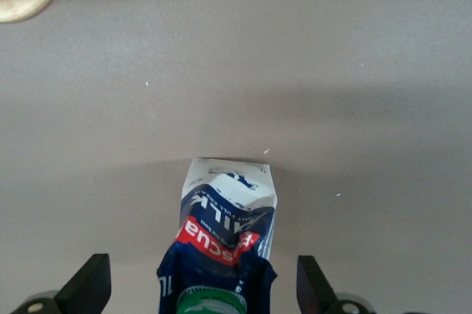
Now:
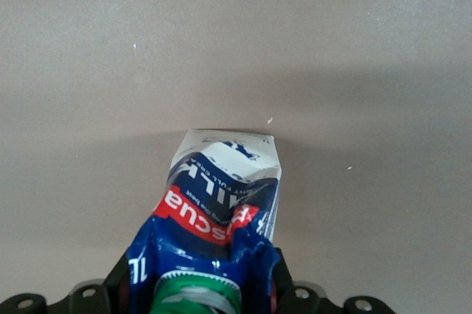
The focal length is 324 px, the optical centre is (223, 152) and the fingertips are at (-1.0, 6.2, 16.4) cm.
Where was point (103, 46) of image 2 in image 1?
[119, 83]
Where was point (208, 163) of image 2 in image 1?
[215, 194]
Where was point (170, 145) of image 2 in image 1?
[176, 171]
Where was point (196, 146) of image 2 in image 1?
[204, 177]
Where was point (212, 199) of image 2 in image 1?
[220, 226]
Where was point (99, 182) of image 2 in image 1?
[110, 204]
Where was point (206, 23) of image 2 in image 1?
[211, 65]
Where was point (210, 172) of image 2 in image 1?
[217, 202]
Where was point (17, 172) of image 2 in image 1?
[35, 194]
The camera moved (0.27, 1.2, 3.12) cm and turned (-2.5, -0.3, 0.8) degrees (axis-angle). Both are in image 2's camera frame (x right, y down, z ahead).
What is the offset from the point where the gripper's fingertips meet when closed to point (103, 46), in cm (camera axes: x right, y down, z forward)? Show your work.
In image 1: (119, 83)
Lens distortion: small
Without the rotation = (119, 83) rotated by (2.5, 0.3, -0.8) degrees = (119, 70)
Parallax in y = 70 - 46 = 24 px
Pixels from centre = 70 - 152 = -82 px
Depth = (focal length * move down - pixels from centre * move ahead) / parallax = (324 * 1.2 - (-82) * 3.12) / 24 = (388.8 - (-255.84)) / 24 = 644.64 / 24 = 26.9 cm
Right of the camera = (x - centre x) * depth / focal length = (103 - 223) * 26.9 / 324 = -10.0 cm
Down from the camera = (y - centre y) * depth / focal length = (46 - 152) * 26.9 / 324 = -8.8 cm
From the fingertips = (right, down, depth) - fingertips = (-10.0, -8.8, 26.9) - (-1.0, 6.2, 16.4) = (-9.0, -15.0, 10.5) cm
Between the fingers? no
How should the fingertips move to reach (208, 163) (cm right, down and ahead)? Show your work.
In image 1: (215, 194)
Lens distortion: small
Without the rotation = (215, 194) rotated by (2.5, 0.3, -0.8) degrees = (217, 180)
Parallax in y = 180 - 163 = 17 px
Pixels from centre = 180 - 152 = 28 px
Depth = (focal length * move down - pixels from centre * move ahead) / parallax = (324 * 1.2 - 28 * 3.12) / 17 = (388.8 - 87.36) / 17 = 301.44 / 17 = 17.7 cm
Right of the camera = (x - centre x) * depth / focal length = (208 - 223) * 17.7 / 324 = -0.8 cm
Down from the camera = (y - centre y) * depth / focal length = (163 - 152) * 17.7 / 324 = 0.6 cm
From the fingertips = (right, down, depth) - fingertips = (-0.8, 0.6, 17.7) - (-1.0, 6.2, 16.4) = (0.2, -5.6, 1.3) cm
Between the fingers? no
